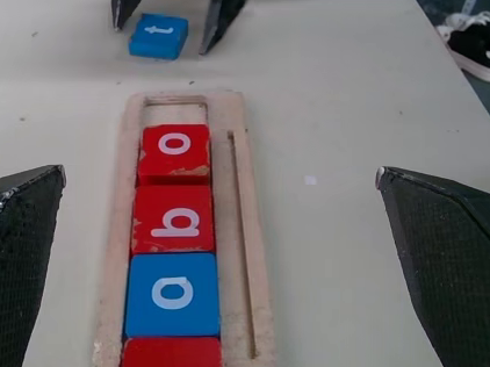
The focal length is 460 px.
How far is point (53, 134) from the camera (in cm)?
22.2
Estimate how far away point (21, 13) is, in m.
0.30
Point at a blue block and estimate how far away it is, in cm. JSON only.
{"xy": [173, 287], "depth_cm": 15.8}
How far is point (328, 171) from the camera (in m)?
0.20
